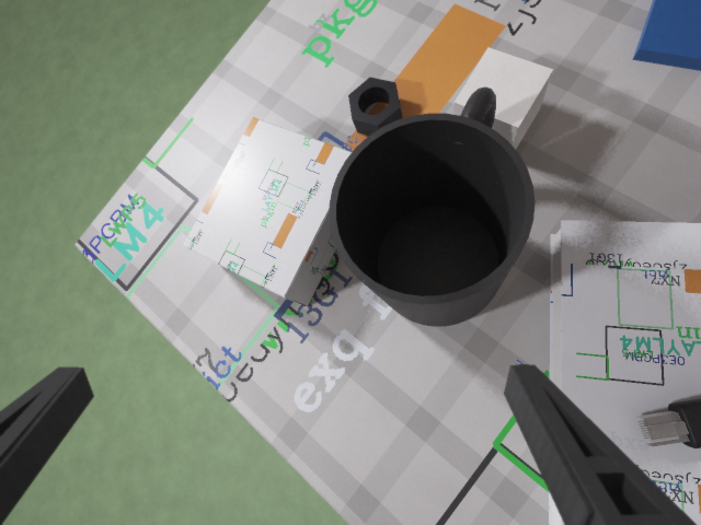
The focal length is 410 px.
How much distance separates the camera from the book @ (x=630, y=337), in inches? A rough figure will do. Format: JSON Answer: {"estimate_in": 8}
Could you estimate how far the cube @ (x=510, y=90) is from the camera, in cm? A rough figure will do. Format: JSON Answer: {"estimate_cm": 23}
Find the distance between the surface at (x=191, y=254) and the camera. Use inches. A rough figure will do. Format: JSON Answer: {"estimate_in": 12}
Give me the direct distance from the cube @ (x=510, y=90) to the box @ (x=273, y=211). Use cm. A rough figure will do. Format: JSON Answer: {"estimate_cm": 15}
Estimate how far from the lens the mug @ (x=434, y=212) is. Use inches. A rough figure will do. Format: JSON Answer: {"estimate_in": 10}
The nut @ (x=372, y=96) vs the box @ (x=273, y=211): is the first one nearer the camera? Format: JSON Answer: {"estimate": false}
